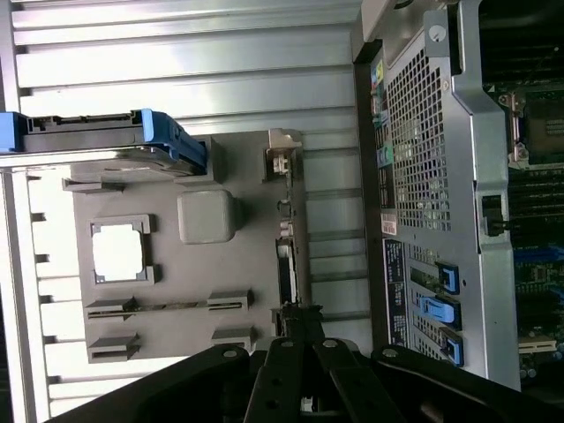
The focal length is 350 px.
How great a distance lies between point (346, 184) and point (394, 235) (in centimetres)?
7.4

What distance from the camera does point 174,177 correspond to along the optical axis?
0.945 ft

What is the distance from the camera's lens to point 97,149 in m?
0.175

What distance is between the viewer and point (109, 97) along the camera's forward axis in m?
0.333

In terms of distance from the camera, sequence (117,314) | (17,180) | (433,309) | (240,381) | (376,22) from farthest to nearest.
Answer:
1. (17,180)
2. (117,314)
3. (376,22)
4. (433,309)
5. (240,381)

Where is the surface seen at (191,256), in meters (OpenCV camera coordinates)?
(-0.085, 0.042, 0.324)

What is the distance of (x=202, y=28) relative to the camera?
0.332 metres

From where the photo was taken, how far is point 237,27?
0.332 meters

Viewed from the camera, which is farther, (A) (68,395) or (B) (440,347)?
(A) (68,395)

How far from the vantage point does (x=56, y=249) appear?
0.336m

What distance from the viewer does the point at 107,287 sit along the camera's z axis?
31.1cm

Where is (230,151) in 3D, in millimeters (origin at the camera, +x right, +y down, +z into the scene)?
(-48, -56, 326)

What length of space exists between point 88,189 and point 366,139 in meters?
0.243

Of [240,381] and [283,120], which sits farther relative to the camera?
[283,120]

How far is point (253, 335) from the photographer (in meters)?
0.324

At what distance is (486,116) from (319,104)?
0.186m

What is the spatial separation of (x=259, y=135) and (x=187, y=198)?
0.157 m

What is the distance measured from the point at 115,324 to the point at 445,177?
0.306m

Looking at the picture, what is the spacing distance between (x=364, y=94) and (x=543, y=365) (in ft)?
0.983

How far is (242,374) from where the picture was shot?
98 millimetres

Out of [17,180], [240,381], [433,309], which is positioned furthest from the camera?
[17,180]

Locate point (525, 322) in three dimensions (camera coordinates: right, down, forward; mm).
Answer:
(226, 103, 318)
